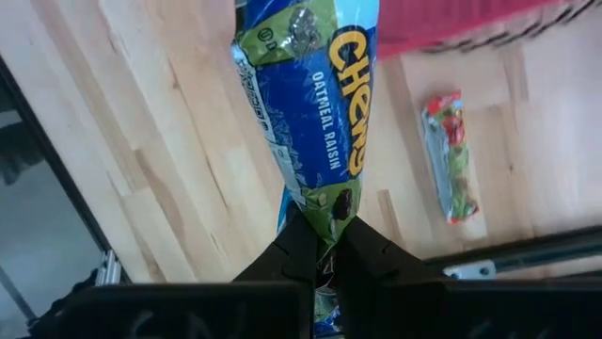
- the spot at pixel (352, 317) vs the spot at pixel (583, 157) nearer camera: the spot at pixel (352, 317)
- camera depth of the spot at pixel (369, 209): 33.5 centimetres
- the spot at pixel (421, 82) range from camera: 28.5 centimetres
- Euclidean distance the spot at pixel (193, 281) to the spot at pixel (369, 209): 24.9 centimetres
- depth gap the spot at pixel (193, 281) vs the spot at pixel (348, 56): 33.8 centimetres
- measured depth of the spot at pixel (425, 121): 29.1 centimetres
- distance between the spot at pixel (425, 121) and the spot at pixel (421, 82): 3.6 centimetres
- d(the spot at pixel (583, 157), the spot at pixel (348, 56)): 34.1 centimetres
